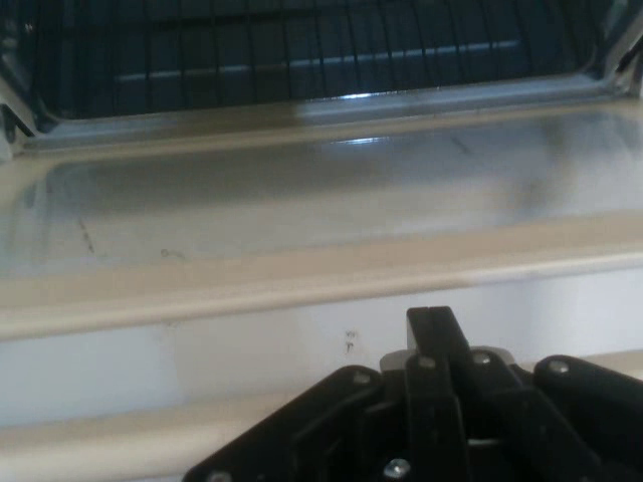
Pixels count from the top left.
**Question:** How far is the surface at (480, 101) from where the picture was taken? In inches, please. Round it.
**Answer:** roughly 17 inches

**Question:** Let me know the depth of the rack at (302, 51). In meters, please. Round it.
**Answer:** roughly 0.45 meters

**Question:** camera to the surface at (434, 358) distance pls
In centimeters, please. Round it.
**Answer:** roughly 14 centimeters

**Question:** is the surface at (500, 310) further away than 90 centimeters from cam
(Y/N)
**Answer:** N

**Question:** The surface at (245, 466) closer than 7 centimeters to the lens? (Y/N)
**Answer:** N

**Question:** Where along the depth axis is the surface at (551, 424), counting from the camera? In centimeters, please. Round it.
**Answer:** roughly 10 centimeters

